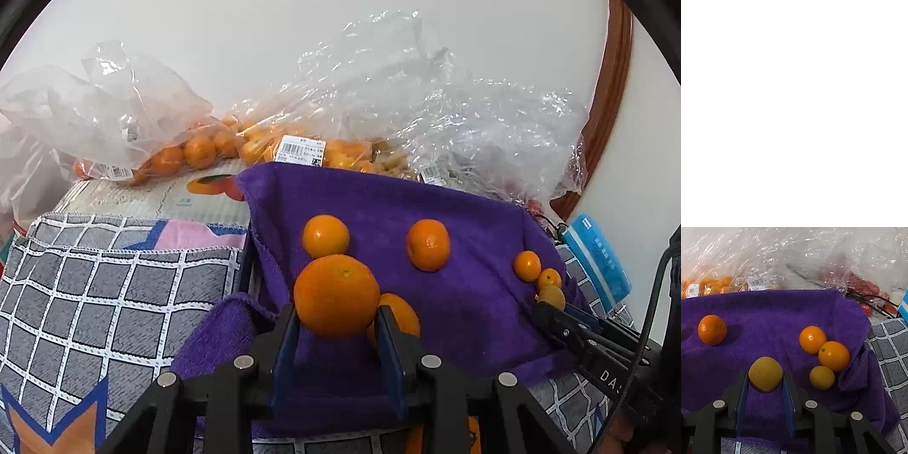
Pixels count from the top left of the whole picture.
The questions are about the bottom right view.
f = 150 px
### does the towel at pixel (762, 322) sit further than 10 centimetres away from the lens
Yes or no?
Yes.

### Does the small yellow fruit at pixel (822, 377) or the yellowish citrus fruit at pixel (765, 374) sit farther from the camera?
Of the small yellow fruit at pixel (822, 377) and the yellowish citrus fruit at pixel (765, 374), the one with the larger depth is the small yellow fruit.

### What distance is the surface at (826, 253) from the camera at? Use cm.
The camera is separated from the surface at (826, 253) by 20.0 centimetres.

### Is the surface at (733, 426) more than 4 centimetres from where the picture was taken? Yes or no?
Yes.

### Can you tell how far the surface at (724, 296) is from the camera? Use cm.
The z-distance from the camera to the surface at (724, 296) is 23.1 centimetres.

